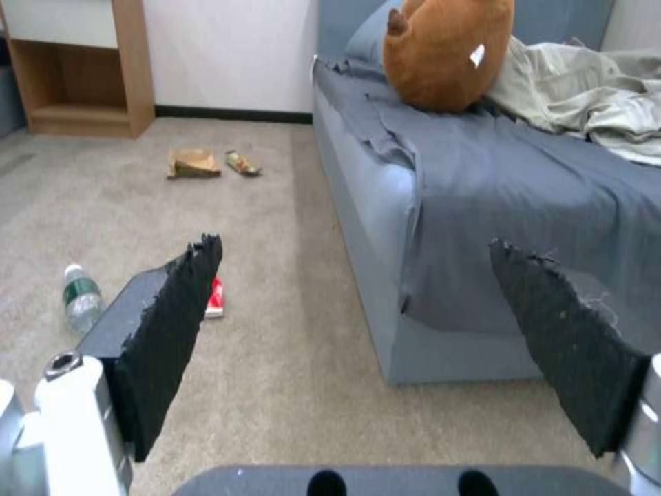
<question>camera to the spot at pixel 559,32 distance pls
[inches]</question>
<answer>39.3</answer>
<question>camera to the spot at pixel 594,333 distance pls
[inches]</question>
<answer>3.2</answer>
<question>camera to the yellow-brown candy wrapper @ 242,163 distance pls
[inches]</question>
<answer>52.4</answer>
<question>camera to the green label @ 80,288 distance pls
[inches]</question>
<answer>24.7</answer>
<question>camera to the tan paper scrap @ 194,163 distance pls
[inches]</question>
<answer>47.1</answer>
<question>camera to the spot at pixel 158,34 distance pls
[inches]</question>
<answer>64.5</answer>
